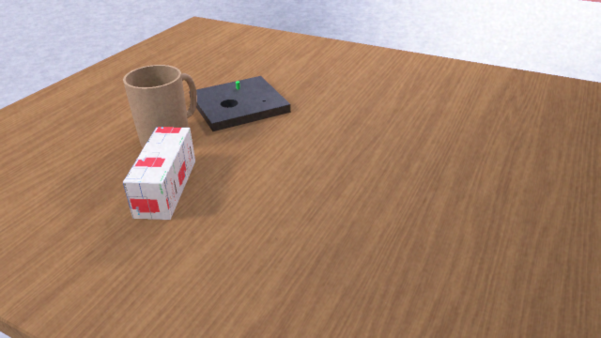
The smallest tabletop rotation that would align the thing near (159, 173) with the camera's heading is 4 deg.
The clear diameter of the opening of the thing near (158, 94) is 72 mm.
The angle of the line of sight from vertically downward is 55 deg.
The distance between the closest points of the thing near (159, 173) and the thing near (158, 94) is 19 mm.
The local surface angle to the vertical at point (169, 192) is 1 deg.
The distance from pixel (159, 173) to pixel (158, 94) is 136 mm.
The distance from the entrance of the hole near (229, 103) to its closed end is 14 mm.
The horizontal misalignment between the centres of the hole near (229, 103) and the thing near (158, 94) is 122 mm.
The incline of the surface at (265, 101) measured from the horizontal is 0 deg.
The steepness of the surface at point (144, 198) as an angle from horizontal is 90 deg.
